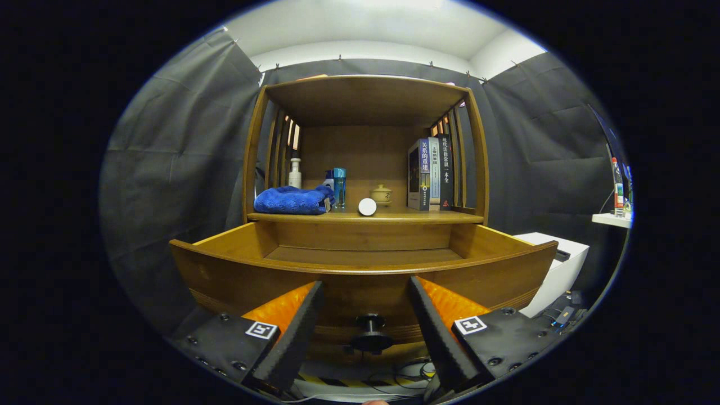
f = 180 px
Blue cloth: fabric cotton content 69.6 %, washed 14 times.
What's the depth to the folded blue towel located at x=292, y=200 in inches? It's roughly 15.3 inches from the lens.
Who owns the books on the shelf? The photo doesn't show who owns them, so I can't tell.
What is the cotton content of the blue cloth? 69.6 %
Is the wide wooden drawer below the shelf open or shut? It is open.
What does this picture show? A gripper with two black-and-orange fingers faces a wooden cabinet holding books, a blue cloth and a few small items, with dark curtains around it.
